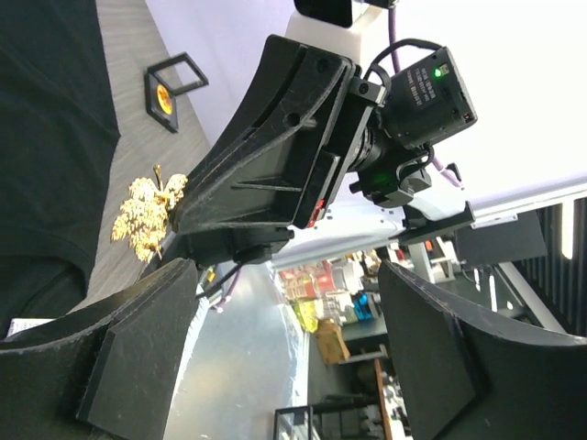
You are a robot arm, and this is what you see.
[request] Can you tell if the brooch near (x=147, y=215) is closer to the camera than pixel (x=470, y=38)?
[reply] Yes.
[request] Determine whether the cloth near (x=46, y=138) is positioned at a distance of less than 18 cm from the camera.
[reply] No.
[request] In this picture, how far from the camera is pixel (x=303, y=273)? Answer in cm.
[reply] Its depth is about 92.5 cm.
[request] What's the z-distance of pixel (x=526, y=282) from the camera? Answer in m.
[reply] The camera is 4.432 m from pixel (x=526, y=282).
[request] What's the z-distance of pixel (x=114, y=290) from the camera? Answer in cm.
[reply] The camera is 36.6 cm from pixel (x=114, y=290).
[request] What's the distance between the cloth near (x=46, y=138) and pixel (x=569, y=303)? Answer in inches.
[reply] Straight line: 187.2 in.
